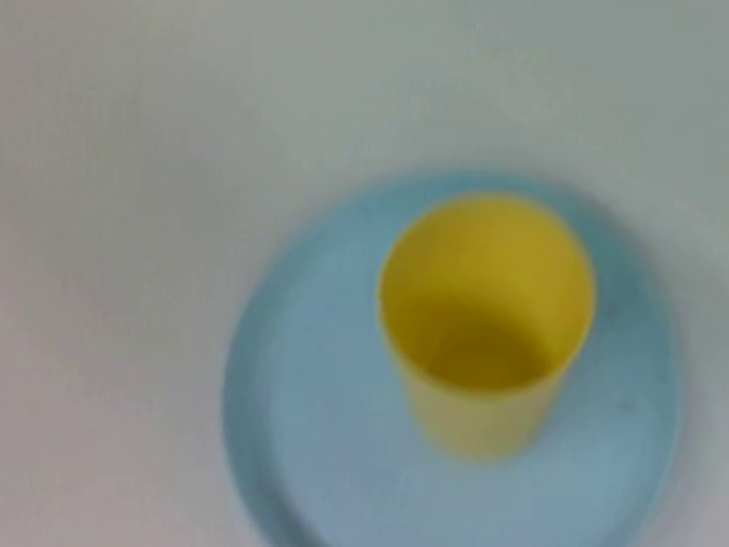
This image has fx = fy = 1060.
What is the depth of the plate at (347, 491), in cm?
42.7
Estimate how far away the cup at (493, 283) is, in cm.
40.3
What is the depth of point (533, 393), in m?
0.366
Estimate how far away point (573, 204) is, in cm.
46.7
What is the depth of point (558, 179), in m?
0.475
